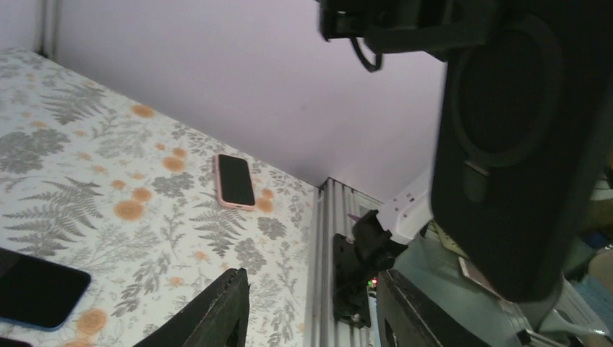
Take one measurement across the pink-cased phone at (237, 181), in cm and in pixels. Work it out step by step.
Physical size ≈ 7.7 cm
Opposite edges: (216, 183), (252, 181)
Size in the image = √((252 - 216)² + (183 - 181)²) = 36 px
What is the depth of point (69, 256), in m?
0.393
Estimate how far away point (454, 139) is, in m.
0.144
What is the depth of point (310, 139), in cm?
79.8
